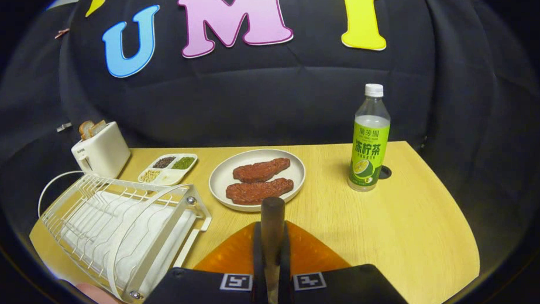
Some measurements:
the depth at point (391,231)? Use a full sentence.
From the viewpoint of this photo, point (391,231) is 22.9 cm away.
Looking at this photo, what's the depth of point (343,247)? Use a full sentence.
The distance from the camera to point (343,247) comes out to 22.6 cm.
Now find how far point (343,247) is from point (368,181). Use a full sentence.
Measured in 3D, the distance from point (368,181) to point (343,247) is 14.8 cm.
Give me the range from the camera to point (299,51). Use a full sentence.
In camera coordinates, point (299,51) has a depth of 47.5 cm.
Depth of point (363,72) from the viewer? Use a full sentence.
Point (363,72) is at a depth of 48.8 cm.
